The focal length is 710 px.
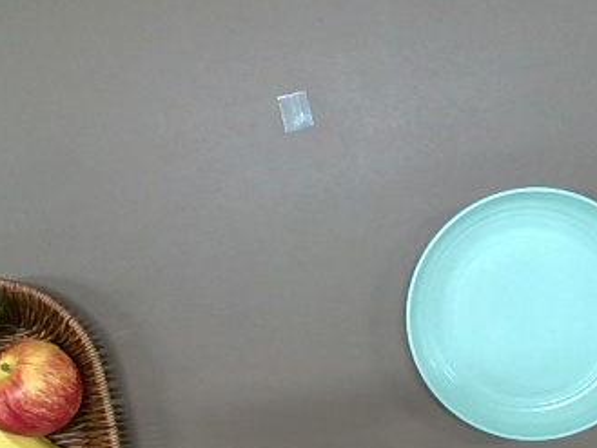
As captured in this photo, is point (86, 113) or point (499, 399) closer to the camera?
point (499, 399)

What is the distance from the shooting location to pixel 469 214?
54.4 centimetres

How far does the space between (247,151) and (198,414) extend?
0.730 ft

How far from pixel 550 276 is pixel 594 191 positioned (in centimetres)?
7.6

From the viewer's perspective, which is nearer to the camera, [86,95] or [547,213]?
[547,213]

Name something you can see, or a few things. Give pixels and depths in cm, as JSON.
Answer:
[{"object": "small pale scrap", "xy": [294, 109], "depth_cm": 57.8}]

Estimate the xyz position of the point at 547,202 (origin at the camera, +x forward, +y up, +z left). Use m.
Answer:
(0.544, 0.017, -0.194)

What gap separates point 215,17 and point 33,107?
6.70 inches

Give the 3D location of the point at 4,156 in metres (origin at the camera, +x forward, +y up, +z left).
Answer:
(0.602, 0.056, 0.247)

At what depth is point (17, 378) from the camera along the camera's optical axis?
1.742 feet

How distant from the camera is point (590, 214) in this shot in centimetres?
53.9

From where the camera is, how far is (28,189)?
1.966 feet

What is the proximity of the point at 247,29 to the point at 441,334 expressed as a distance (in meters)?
0.292

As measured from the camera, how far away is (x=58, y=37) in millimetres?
598

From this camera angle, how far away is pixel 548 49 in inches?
22.02

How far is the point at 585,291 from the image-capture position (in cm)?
55.0

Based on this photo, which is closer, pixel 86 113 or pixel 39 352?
pixel 39 352

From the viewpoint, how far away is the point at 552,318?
1.812ft
